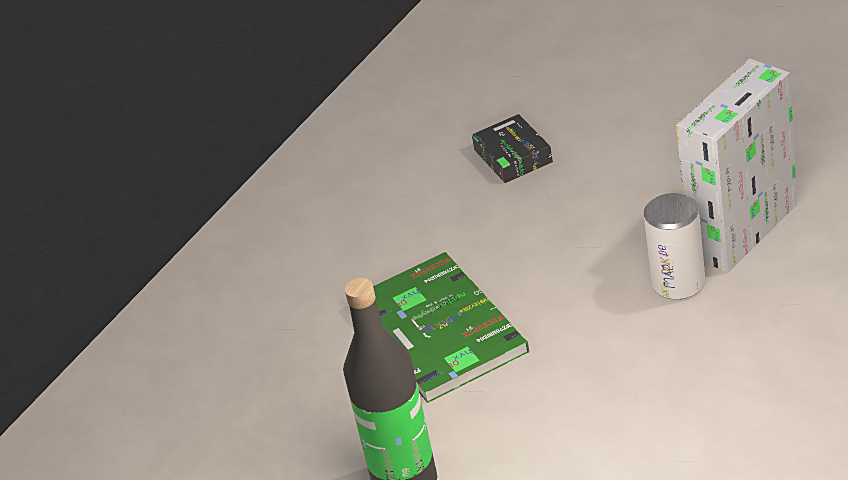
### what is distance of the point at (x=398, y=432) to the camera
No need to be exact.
around 230 cm

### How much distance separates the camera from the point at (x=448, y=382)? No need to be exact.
around 249 cm

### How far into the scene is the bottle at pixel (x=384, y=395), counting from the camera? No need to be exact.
around 226 cm

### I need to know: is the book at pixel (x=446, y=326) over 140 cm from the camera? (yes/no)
yes

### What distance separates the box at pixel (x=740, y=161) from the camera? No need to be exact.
around 251 cm

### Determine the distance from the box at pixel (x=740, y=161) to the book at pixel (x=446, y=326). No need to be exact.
around 41 cm

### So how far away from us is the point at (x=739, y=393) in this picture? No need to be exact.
around 242 cm

